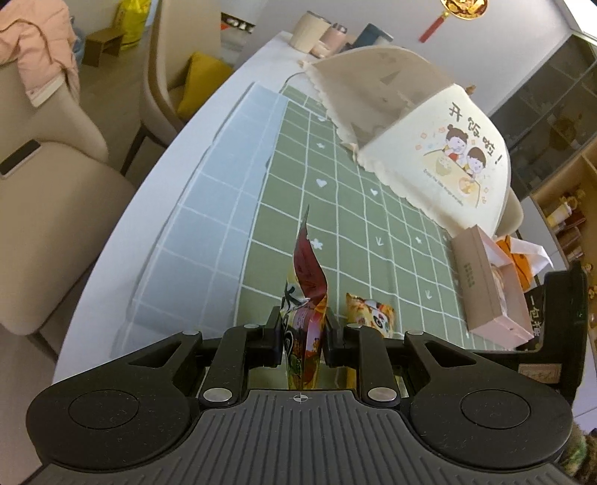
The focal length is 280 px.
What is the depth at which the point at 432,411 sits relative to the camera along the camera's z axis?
5.1cm

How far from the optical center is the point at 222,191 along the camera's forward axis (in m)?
0.268

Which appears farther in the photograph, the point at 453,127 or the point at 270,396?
the point at 453,127

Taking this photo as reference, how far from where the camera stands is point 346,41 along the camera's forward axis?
79.9 cm

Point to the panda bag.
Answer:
(369, 315)

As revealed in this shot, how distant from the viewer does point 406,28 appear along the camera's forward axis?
1328 mm

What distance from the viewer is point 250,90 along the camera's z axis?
1.350ft

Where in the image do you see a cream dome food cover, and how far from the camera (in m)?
[428, 149], 0.464 m

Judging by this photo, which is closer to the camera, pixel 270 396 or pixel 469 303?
pixel 270 396

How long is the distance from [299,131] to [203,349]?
391mm

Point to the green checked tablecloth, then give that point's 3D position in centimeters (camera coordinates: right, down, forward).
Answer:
(335, 208), at (4.5, -4.7, 34.7)

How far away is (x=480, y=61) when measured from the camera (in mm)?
1371

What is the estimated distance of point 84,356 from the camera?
13.1 cm

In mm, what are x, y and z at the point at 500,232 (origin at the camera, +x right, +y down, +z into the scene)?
(921, -63, 1043)

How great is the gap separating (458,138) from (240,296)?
500mm

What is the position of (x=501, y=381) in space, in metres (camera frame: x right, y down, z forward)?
(0.055, 0.037, 0.055)

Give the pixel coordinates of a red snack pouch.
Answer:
(306, 278)

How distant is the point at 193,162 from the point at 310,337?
0.764 feet

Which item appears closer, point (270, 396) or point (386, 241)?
point (270, 396)

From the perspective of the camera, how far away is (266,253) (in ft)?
0.843

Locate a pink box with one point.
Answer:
[481, 283]

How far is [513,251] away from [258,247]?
621 millimetres
